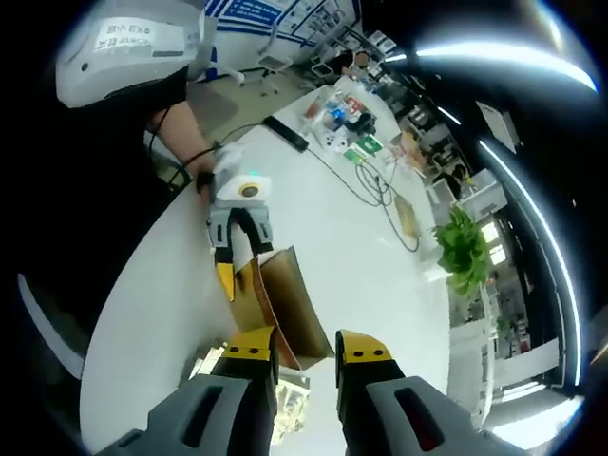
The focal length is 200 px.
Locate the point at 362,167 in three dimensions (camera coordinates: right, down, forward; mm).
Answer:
(202, -281, 806)

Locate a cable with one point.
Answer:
(380, 202)

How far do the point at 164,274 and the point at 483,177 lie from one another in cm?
573.8

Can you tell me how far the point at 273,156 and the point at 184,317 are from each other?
16.86 inches

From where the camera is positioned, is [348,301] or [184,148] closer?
[184,148]

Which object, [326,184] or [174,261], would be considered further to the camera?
[326,184]

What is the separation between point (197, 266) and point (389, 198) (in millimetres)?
808

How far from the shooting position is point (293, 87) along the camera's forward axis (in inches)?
107.57

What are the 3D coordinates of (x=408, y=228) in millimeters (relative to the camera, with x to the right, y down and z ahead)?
(407, -24, 814)

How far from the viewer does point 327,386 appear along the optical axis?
0.311 meters

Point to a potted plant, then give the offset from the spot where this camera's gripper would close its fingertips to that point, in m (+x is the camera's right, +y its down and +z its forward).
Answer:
(463, 249), offset (0.531, 0.001, 0.463)

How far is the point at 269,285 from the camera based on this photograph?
21.6 cm

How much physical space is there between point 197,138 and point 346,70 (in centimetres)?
343.8

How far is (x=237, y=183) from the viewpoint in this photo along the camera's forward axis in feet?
0.748

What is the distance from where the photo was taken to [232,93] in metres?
1.760

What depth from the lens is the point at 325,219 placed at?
512 millimetres

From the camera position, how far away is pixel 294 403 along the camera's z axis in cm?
22.9

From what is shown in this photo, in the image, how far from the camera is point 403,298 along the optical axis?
0.594 meters

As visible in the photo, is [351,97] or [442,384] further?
[351,97]
